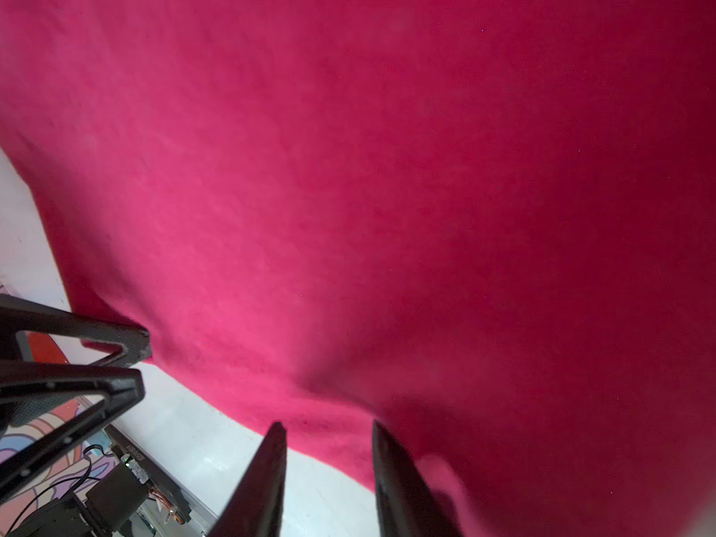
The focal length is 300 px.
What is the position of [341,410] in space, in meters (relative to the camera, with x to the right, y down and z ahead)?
(-0.006, 0.046, 0.105)

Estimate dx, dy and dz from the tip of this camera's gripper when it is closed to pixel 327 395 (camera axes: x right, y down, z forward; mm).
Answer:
(-1, -9, 10)

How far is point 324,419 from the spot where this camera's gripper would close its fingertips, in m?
0.021

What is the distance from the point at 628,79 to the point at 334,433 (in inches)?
4.71

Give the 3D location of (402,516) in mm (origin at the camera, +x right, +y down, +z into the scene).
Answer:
(9, 48, 63)

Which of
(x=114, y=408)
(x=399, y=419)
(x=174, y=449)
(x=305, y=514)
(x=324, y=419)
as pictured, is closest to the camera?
(x=399, y=419)

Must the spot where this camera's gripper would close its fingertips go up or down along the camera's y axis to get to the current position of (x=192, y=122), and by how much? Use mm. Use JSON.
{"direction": "up", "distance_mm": 79}

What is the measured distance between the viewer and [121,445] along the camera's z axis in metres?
0.421

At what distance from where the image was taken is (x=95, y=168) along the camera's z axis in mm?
86

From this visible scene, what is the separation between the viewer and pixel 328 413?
11.0cm

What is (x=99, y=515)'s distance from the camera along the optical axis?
0.361 metres

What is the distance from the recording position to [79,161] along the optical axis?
88 millimetres

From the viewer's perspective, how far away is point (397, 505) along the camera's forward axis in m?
0.066

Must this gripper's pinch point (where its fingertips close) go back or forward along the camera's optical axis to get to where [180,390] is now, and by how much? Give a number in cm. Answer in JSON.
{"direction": "forward", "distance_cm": 9.8}

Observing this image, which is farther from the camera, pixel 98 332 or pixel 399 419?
pixel 98 332

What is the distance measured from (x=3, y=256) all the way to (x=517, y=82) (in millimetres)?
543

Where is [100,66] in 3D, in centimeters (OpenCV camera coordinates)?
(-6.2, -4.5, 6.6)

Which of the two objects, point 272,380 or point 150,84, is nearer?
point 150,84

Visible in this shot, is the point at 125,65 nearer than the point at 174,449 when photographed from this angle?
Yes

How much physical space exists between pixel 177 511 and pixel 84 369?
38.3 centimetres

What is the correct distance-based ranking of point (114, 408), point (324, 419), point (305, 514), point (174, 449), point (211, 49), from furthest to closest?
point (174, 449) > point (305, 514) > point (114, 408) > point (324, 419) > point (211, 49)

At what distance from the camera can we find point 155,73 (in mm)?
60

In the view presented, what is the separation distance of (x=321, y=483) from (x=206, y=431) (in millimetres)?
104

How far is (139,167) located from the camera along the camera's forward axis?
7.6 centimetres

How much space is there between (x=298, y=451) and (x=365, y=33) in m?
0.150

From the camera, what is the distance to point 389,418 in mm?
94

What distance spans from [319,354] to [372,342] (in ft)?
0.070
